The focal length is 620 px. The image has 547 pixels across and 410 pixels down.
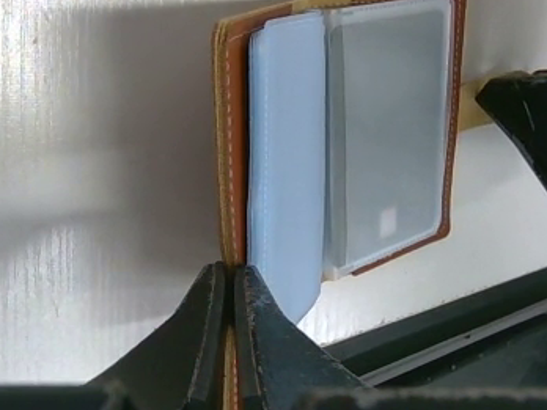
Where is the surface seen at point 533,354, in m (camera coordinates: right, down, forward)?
(0.155, 0.090, 0.375)

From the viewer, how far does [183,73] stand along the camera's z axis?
17.6 cm

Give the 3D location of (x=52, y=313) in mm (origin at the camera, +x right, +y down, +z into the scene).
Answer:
(-63, 31, 170)

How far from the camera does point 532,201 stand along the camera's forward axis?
334 mm

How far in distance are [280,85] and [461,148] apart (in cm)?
15.8

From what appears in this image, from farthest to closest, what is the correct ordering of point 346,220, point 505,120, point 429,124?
point 505,120 → point 429,124 → point 346,220

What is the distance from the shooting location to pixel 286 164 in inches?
5.90

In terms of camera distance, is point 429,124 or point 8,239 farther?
point 429,124

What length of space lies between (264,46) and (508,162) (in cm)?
20.8

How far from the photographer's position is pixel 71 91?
15.6 centimetres

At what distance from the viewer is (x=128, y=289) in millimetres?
184

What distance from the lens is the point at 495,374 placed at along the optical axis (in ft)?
1.137

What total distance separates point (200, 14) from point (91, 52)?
35mm

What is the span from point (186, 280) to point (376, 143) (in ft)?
0.243

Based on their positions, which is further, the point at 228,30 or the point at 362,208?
the point at 362,208

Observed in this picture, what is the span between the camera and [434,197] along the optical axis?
21.9 centimetres

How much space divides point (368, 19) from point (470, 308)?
0.639 ft

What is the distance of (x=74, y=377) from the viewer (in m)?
0.180

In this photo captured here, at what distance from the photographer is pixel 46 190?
0.521 ft

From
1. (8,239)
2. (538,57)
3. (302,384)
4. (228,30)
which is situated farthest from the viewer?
(538,57)

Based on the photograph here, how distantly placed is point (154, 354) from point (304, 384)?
0.078 ft

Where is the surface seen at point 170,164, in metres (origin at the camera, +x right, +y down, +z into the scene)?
(-0.031, -0.012, 0.182)

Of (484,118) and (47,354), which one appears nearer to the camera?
(47,354)
